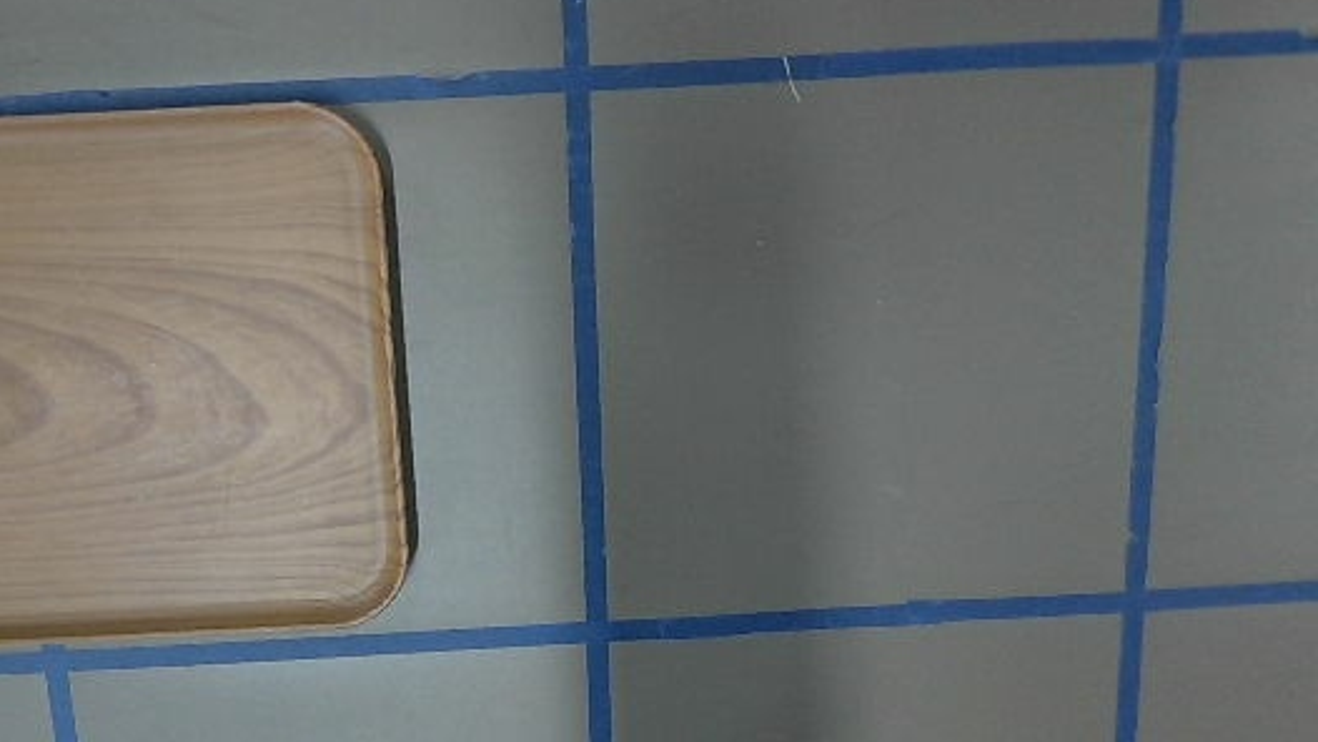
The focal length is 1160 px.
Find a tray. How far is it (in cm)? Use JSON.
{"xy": [56, 369], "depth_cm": 48.7}
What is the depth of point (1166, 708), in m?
0.53
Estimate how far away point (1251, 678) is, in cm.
52.6
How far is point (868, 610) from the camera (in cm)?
51.6
